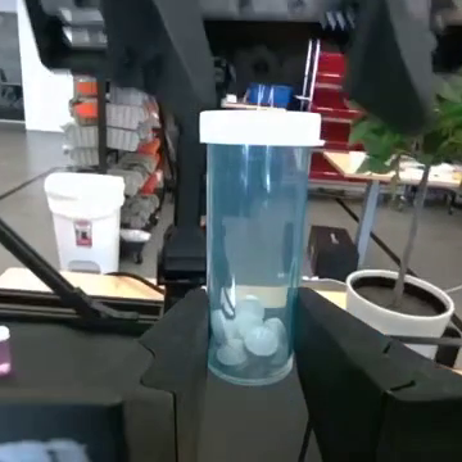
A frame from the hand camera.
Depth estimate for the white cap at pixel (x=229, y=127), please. 8.7cm
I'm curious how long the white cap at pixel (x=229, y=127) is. 2.6cm
